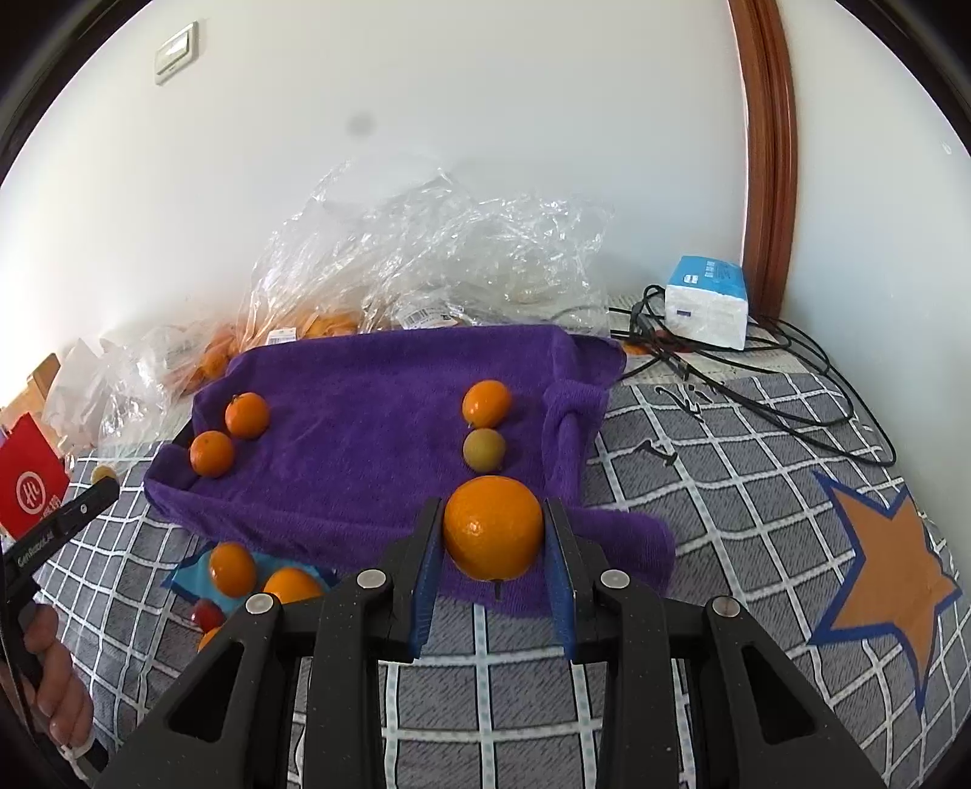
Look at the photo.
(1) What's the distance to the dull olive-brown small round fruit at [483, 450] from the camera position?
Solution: 21.9 centimeters
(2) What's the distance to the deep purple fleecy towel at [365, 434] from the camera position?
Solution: 26.8 centimeters
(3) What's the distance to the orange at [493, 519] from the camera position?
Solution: 9.9 centimeters
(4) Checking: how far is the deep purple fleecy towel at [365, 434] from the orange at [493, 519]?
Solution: 19.5 centimeters
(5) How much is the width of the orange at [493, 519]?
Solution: 2.8 centimeters
